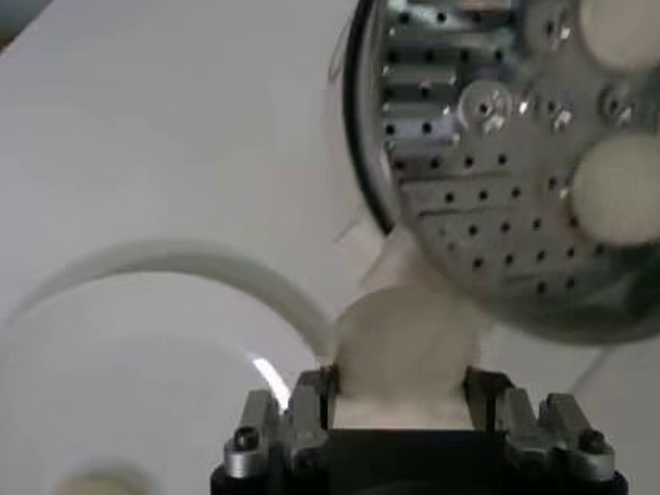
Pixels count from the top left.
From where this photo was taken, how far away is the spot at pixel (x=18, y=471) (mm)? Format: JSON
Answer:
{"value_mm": 458}
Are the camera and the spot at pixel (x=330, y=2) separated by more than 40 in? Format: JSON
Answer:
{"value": false}
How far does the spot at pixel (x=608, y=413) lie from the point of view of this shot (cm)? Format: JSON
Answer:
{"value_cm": 54.6}
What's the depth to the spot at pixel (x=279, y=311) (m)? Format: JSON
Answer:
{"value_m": 0.482}
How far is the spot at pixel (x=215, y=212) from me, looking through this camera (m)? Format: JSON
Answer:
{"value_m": 0.465}
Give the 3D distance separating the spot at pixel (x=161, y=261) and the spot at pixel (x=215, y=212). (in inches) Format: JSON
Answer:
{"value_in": 2.5}
